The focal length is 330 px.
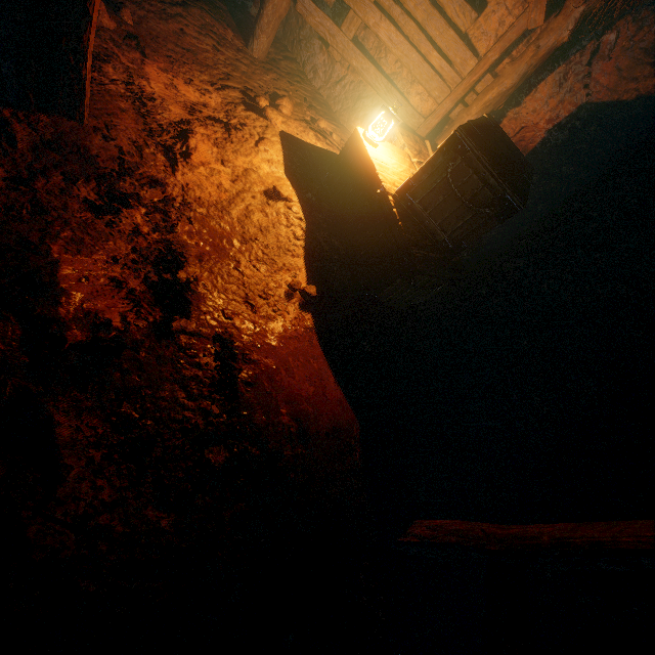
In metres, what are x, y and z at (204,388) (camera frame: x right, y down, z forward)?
(-0.93, 0.46, 2.47)

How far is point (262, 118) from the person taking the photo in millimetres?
4434

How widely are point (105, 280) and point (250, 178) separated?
2.15 metres

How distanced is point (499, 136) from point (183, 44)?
14.3 feet

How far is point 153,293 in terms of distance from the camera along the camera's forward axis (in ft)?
8.43

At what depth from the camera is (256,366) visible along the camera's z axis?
280 centimetres

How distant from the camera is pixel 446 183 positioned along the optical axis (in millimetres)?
3326

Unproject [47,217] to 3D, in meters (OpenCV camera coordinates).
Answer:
(-2.02, -0.79, 2.36)

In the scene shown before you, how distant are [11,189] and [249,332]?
6.47 feet

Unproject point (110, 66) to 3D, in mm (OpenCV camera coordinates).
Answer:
(-2309, -2776, 3477)

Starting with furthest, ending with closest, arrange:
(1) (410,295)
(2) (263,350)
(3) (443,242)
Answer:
(1) (410,295)
(3) (443,242)
(2) (263,350)

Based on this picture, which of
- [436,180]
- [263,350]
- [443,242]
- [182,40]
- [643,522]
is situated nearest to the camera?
[643,522]

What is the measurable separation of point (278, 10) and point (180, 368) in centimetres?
580

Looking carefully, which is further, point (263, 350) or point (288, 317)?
point (288, 317)

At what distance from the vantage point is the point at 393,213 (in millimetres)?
3535

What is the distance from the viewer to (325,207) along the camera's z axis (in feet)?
14.2

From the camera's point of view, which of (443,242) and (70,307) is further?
(443,242)

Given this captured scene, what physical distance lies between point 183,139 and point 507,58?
194 inches

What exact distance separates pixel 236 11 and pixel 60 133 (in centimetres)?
504

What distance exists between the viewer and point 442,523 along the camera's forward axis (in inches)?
97.7

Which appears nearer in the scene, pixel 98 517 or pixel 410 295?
pixel 98 517

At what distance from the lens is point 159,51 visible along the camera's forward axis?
4.06 m

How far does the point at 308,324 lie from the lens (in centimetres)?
349
